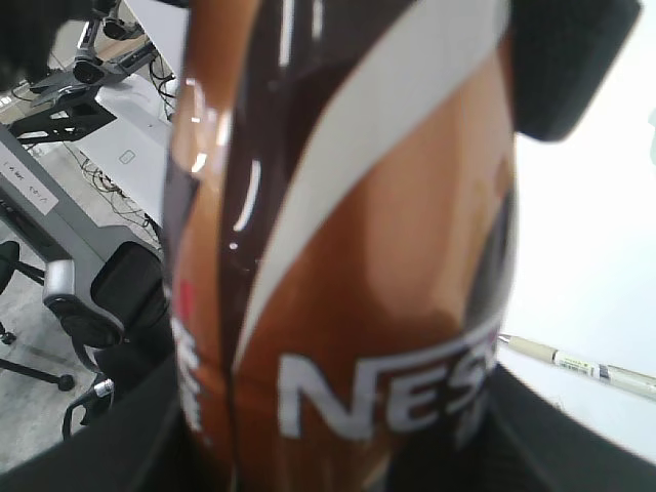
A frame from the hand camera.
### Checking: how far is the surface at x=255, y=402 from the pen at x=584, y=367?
~39.8 centimeters

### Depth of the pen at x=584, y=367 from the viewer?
~39.5 centimeters

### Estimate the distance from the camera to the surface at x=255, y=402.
~6.8 centimeters

